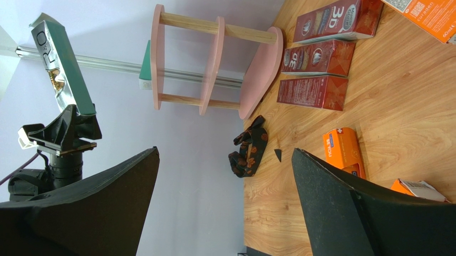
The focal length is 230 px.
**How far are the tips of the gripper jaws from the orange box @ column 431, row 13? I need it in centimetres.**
26.0 centimetres

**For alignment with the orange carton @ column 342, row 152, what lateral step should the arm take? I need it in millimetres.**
174 millimetres to the right

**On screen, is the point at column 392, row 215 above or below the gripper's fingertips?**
below

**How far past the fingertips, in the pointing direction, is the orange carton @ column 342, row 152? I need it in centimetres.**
10.4 centimetres

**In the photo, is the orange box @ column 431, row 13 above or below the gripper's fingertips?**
above

